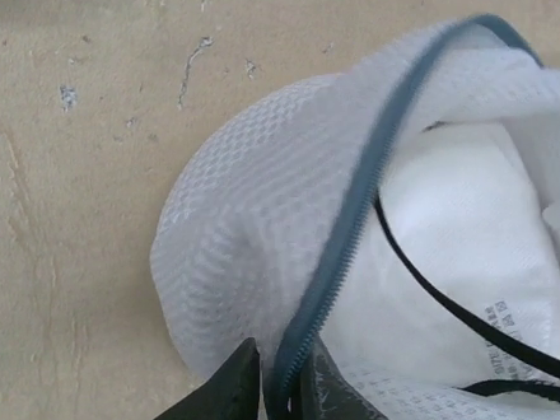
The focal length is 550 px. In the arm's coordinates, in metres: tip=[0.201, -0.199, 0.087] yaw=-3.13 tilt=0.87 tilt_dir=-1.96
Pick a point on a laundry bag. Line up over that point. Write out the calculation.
Laundry bag: pixel (302, 200)
Spot straight below the gripper: (208, 306)
Error right in the image ≈ 0.006 m
Error up in the image ≈ 0.040 m
Image right, in the arm's axes = (cos(yaw), sin(yaw)) = (cos(-3.13), sin(-3.13)) = (-1.000, -0.012)
Image up, in the arm's axes = (-sin(yaw), cos(yaw)) = (0.012, -1.000)
Move = error right × image right + error up × image up = 0.006 × (-1.000, -0.012) + 0.040 × (0.012, -1.000) = (-0.006, -0.040) m
Target = tip + move = (0.201, -0.199) + (-0.006, -0.040) = (0.195, -0.239) m
Distance to move = √((-0.006)² + (-0.040)²) = 0.040 m
Lined up to begin with (within 0.02 m)? 0.040 ≥ 0.02, so no
